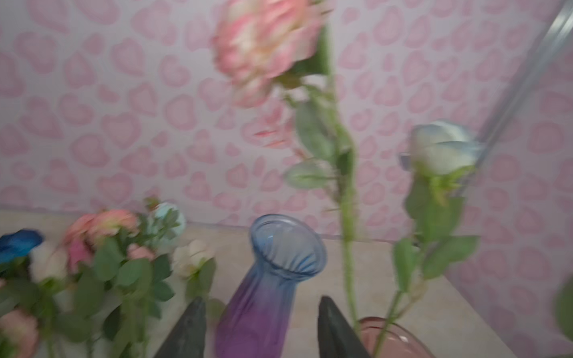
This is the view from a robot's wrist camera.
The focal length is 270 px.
Operator: I need the actual distance from the spot at pixel <270, 85> to the small cream bud at pixel <192, 256>, not the on-screen one. [meters]
Robot: 0.426 m
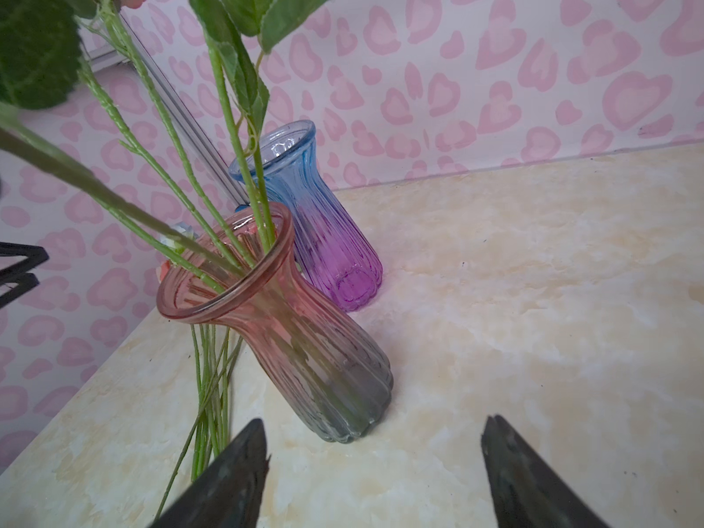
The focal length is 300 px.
Operator: I need the actual distance from the spot at pixel <86, 242> to the spot at pixel <569, 474>, not the on-screen one. [meters]
Robot: 0.868 m
